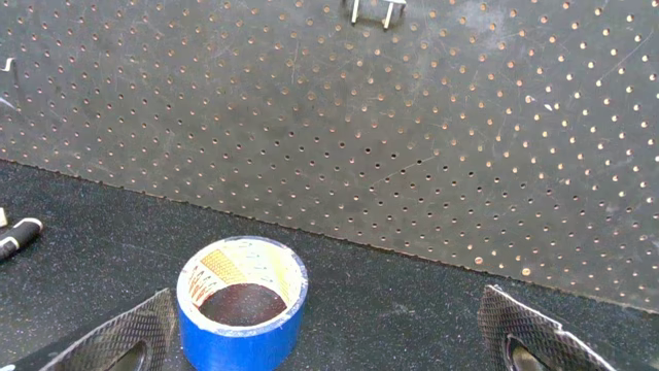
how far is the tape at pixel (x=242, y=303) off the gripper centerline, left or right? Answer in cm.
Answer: Left: 7.3 cm
